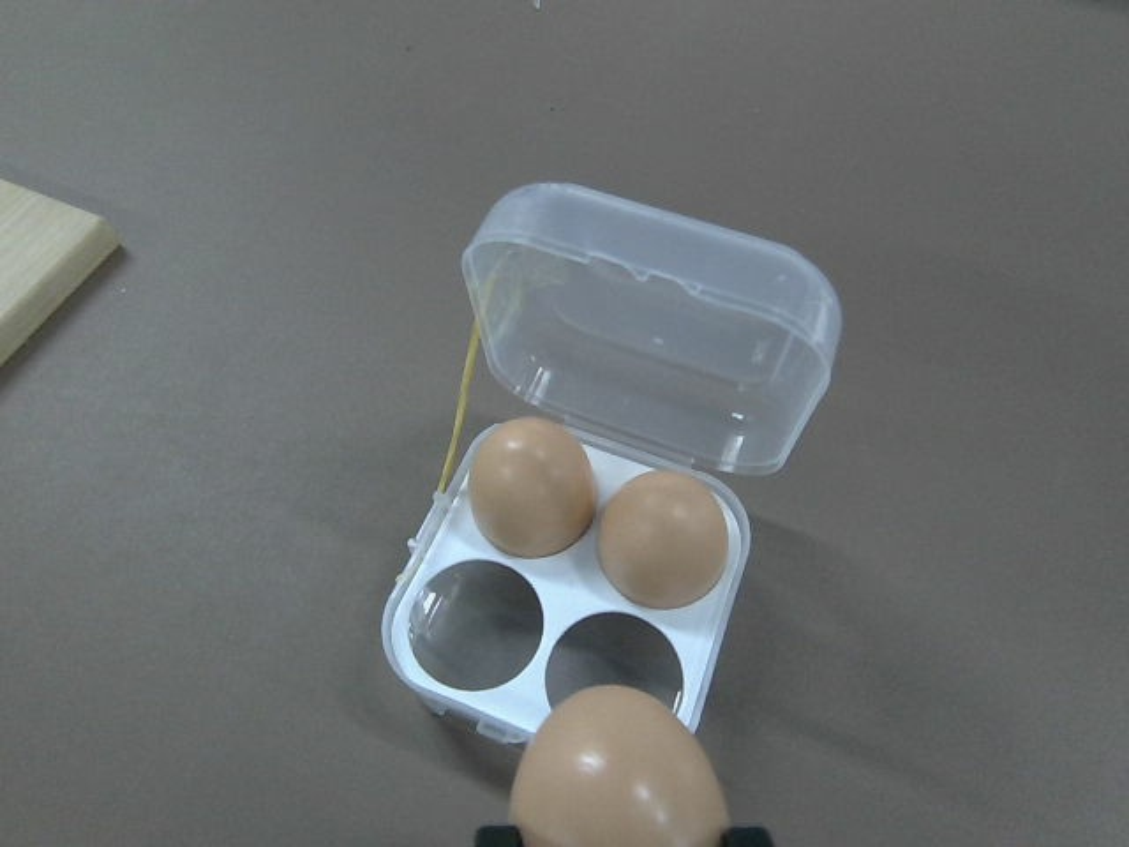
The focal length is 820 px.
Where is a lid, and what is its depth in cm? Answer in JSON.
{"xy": [676, 336], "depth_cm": 27.2}
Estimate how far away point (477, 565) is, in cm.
27.5
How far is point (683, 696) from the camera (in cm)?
25.1
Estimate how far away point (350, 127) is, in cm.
42.8
